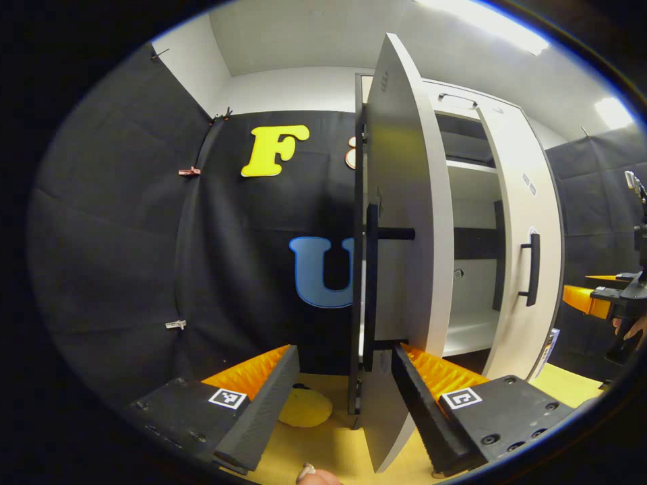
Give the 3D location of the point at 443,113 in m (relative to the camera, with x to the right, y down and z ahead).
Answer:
(0.292, -0.379, 0.393)

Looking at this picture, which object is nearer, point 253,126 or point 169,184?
point 169,184

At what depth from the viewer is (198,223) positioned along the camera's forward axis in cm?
80.9

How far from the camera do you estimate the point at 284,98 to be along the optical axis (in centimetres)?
95.1

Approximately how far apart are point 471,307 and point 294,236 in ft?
2.456

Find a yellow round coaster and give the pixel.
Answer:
(306,408)

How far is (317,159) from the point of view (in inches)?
35.54

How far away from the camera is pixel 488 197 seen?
566 millimetres

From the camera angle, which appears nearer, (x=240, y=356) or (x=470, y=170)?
(x=470, y=170)

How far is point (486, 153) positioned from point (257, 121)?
1036 millimetres

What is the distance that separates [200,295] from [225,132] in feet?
2.875

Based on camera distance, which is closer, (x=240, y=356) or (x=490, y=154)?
(x=490, y=154)

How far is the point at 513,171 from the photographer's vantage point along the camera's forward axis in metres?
0.267

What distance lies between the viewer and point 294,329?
86.1 cm

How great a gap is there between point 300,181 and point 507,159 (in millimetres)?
775

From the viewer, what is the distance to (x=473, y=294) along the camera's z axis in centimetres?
59.1

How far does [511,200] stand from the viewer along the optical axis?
0.262m

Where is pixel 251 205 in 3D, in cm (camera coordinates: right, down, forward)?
(-30.6, -17.5, 86.8)
